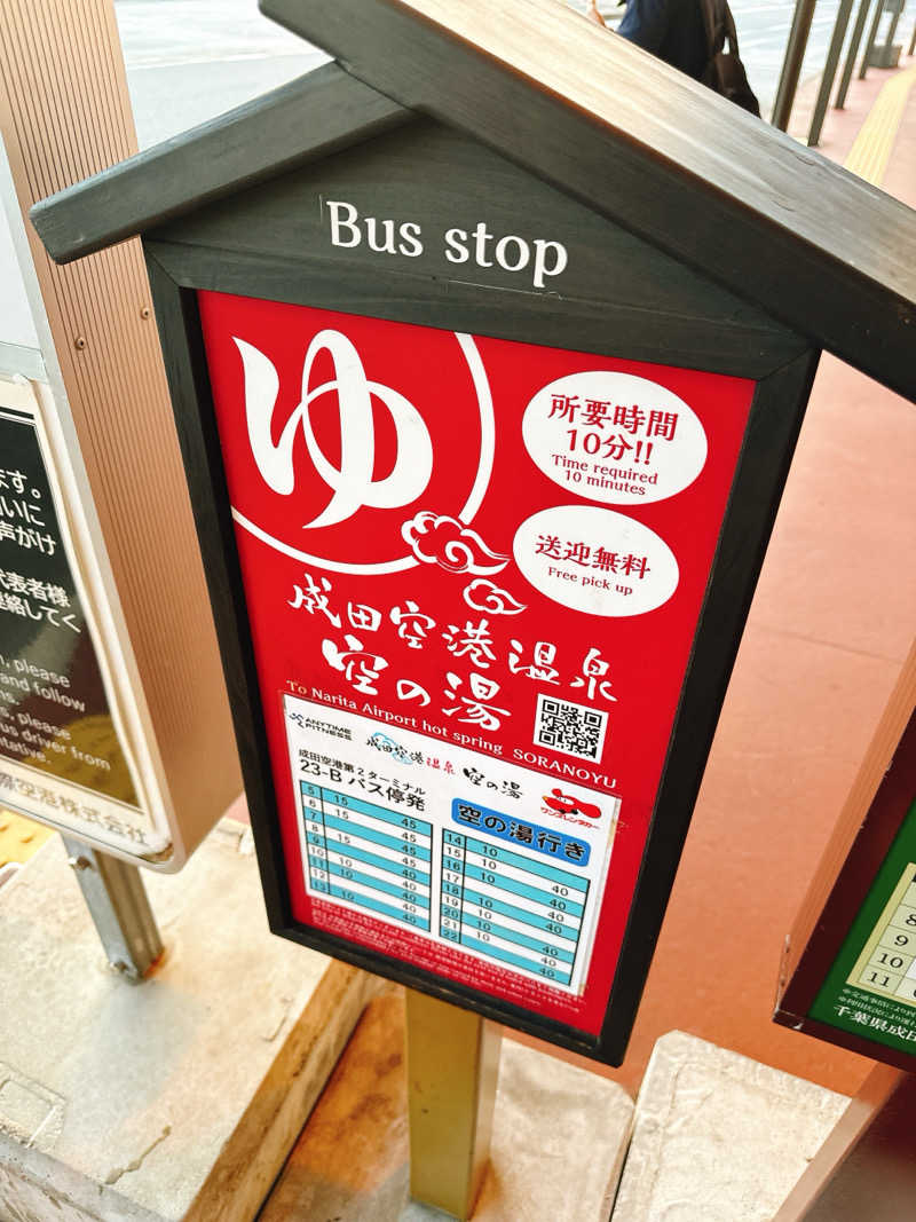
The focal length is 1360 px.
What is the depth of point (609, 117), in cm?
88.2
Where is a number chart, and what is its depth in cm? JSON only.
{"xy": [450, 846], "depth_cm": 136.8}
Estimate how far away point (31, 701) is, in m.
1.700
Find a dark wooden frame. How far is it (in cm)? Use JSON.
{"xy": [718, 606], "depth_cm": 105.9}
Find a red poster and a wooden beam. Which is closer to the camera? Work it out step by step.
Red poster: pixel (468, 628), depth ≈ 117.7 cm
Wooden beam: pixel (214, 159), depth ≈ 98.5 cm
Compare the depths: 98.5 < 117.7
Answer: wooden beam
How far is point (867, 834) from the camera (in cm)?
114.8
